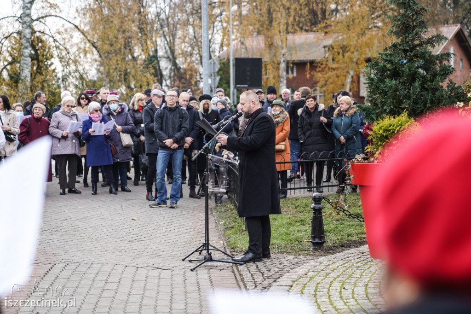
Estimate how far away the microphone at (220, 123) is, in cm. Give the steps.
Edges: (229, 114), (215, 130)
Actual size across the line of sight ≈ 27.8 cm
Apparent size = √((229 − 215)² + (130 − 114)²) = 21 px
Focal length ≈ 510 px
Depth = focal length × actual size ÷ apparent size = 510 × 27.8 ÷ 21 = 675.1 cm
